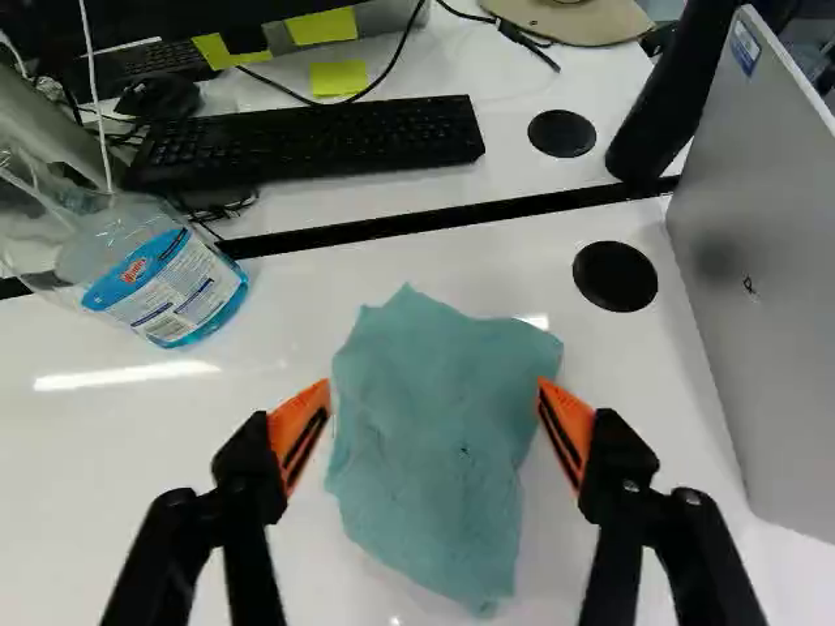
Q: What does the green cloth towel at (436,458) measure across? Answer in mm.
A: Side to side, the width of the green cloth towel at (436,458) is about 161 millimetres.
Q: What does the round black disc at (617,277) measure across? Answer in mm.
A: Side to side, the width of the round black disc at (617,277) is about 91 millimetres.
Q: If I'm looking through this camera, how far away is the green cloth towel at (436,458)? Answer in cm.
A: The estimated depth of the green cloth towel at (436,458) from the camera is 23.4 centimetres.
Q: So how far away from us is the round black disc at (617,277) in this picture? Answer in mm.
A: The distance from the camera to the round black disc at (617,277) is 341 millimetres.
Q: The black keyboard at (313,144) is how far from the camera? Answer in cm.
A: In camera coordinates, the black keyboard at (313,144) has a depth of 38.7 centimetres.
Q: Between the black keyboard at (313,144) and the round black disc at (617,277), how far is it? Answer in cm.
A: The black keyboard at (313,144) lies at a distance from the round black disc at (617,277) of about 39.5 centimetres.
